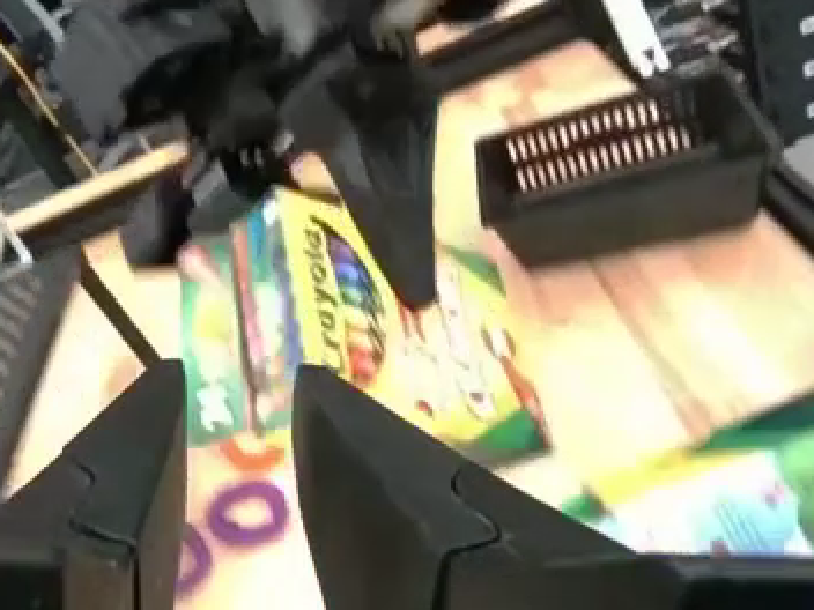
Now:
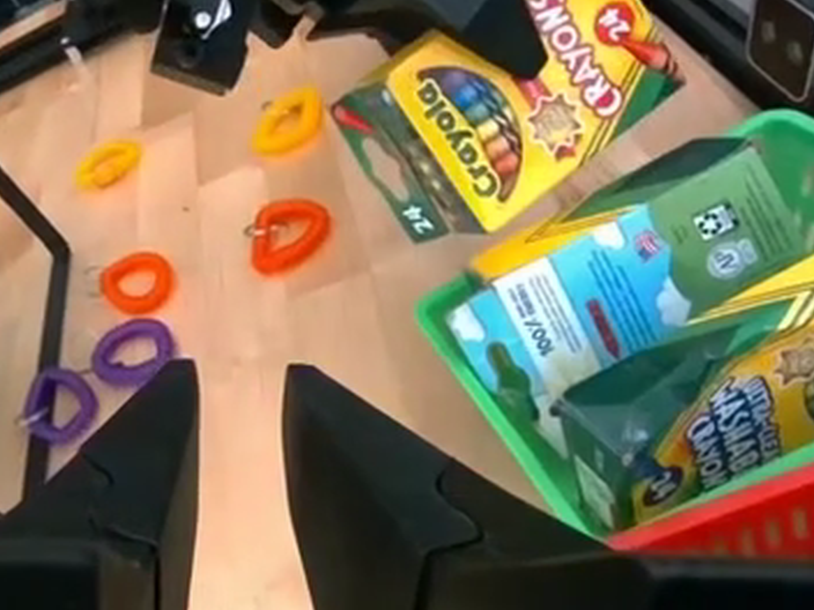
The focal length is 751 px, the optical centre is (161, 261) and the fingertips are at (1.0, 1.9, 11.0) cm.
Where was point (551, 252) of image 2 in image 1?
[677, 483]
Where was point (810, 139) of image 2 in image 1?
out of view
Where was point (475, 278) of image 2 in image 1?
[595, 499]
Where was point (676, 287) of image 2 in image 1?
[808, 535]
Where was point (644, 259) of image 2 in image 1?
[769, 507]
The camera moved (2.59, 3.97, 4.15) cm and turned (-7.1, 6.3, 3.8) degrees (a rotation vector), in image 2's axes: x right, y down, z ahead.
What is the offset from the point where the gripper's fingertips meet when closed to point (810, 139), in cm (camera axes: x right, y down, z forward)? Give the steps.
Match in image 1: out of view, so can't triangulate
Estimated depth ~ 25.7 cm
Right of the camera ~ 22.5 cm
Down from the camera ~ -4.2 cm
Offset = (right, down, depth) - fingertips = (22.5, -4.2, 25.7) - (1.0, 1.9, 11.0) = (21.5, -6.1, 14.7) cm
Would the fingertips close on that exact spot? no
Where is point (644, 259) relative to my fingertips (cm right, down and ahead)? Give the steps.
Match in image 1: (769, 507)
Lens distortion: small
Without the rotation = (769, 507) rotated by (7.1, -6.3, -3.8) degrees = (639, 359)
Parallax in y = 359 - 259 = 100 px
Pixels from centre = 359 - 261 = 98 px
Depth = (focal length * move down - pixels from centre * move ahead) / parallax = (751 * 3.97 - 98 * 4.15) / 100 = (2981.47 - 406.7) / 100 = 2574.77 / 100 = 25.7 cm
Right of the camera ~ 16.7 cm
Down from the camera ~ 0.0 cm
Offset = (right, down, depth) - fingertips = (16.7, 0.0, 25.7) - (1.0, 1.9, 11.0) = (15.7, -1.9, 14.7) cm
Would the fingertips close on that exact spot? no
